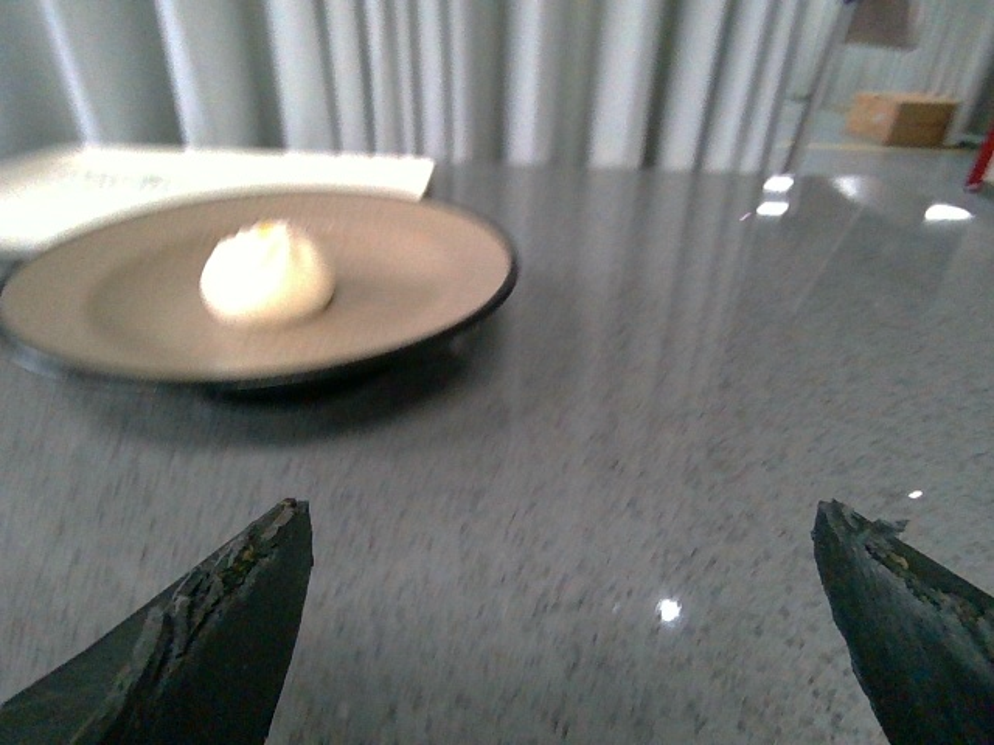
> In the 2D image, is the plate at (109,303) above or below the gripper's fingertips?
above
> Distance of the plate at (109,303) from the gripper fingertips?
approximately 268 mm
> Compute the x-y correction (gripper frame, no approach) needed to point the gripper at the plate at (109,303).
188 mm to the left; 42 mm down
